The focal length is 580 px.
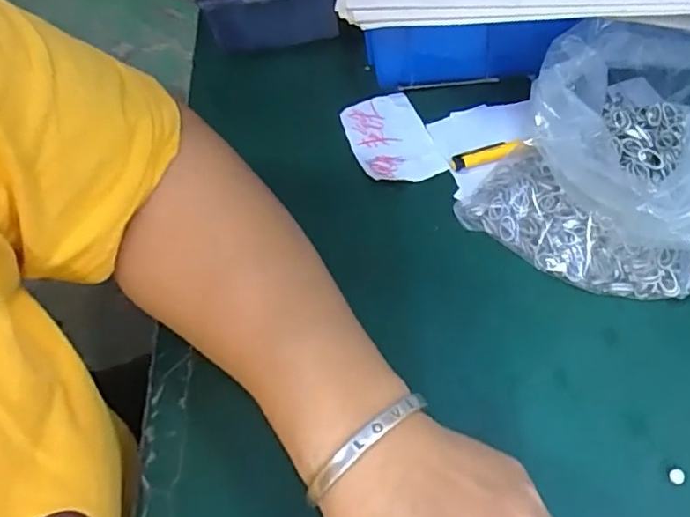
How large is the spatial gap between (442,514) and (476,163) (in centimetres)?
22.5

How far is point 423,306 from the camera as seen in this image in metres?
0.334

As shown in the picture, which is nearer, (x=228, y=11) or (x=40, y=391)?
(x=40, y=391)

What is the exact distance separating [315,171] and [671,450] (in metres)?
0.261

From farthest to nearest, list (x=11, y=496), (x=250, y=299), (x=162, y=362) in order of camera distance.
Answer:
(x=162, y=362) > (x=250, y=299) > (x=11, y=496)

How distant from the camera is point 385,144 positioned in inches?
15.21

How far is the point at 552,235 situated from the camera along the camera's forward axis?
0.326m

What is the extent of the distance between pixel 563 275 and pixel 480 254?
0.051m

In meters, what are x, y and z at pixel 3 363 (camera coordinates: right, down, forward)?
(-0.107, 0.032, 0.219)

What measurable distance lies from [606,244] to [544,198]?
0.151 feet

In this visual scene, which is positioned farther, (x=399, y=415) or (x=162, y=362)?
(x=162, y=362)

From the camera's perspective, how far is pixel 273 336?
0.831 ft

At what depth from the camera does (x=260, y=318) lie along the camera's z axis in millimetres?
257

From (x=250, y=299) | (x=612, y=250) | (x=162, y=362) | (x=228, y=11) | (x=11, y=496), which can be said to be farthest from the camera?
(x=228, y=11)

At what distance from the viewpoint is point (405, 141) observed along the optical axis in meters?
0.385

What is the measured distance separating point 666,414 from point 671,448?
17mm

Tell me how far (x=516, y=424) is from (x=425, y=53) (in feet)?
0.848

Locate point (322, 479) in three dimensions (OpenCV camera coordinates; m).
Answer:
(-0.006, 0.082, 0.232)

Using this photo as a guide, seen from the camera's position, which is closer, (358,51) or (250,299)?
(250,299)

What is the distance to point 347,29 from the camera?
43.4 cm

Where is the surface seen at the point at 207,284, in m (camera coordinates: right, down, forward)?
(-0.056, 0.009, 0.268)

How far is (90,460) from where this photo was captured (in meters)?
0.253

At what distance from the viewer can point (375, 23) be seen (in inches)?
12.40
